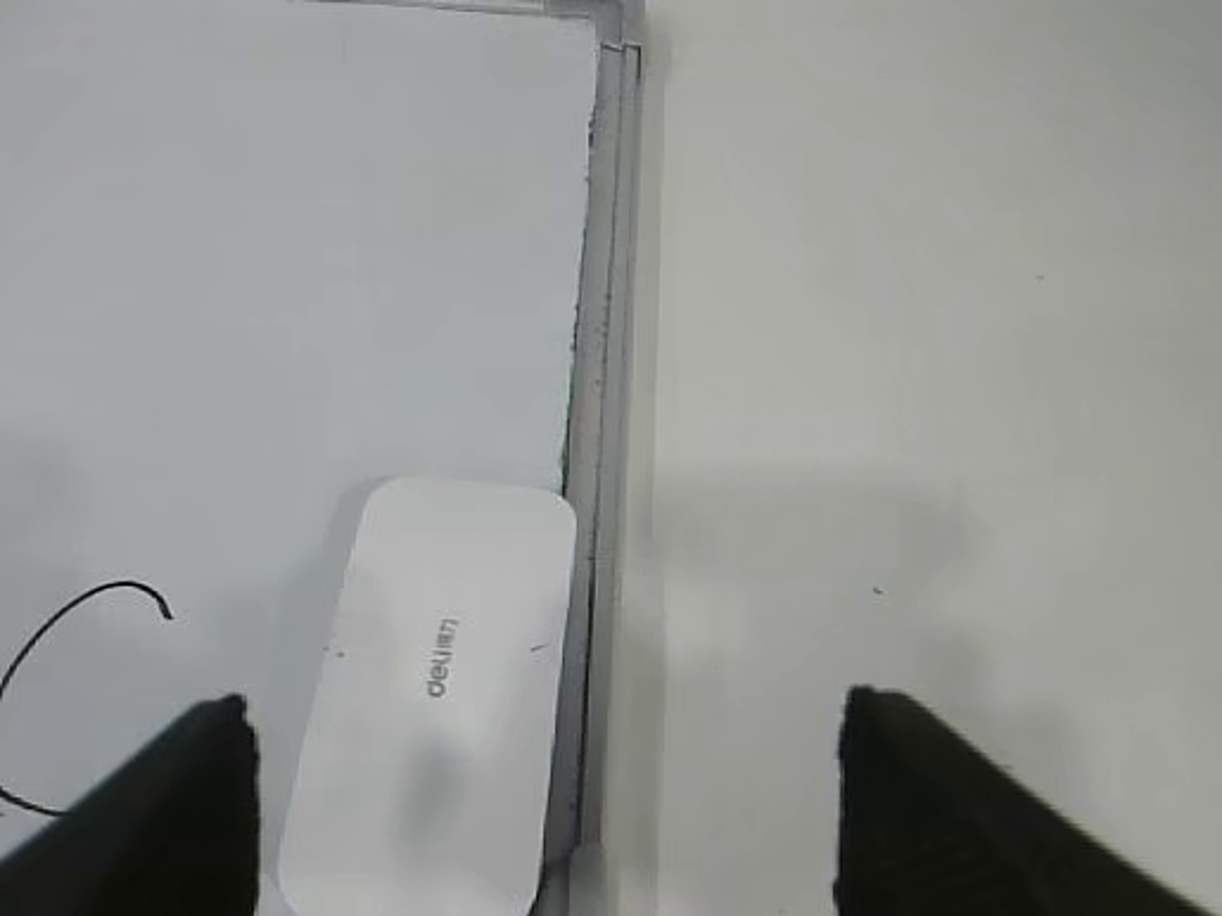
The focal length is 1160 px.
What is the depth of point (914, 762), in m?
0.10
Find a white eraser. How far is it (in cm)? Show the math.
Pixel: (416, 819)
Edges: (314, 701), (554, 728)
Span in the image = √((554 - 314)² + (728 - 701)²) = 242 px
True span ≈ 6.0 cm
Distance = focal length · true span / span in the image = 1160 · 6.0 / 242 = 28.8 cm
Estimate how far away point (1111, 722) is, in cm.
34.0
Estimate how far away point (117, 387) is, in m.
0.39
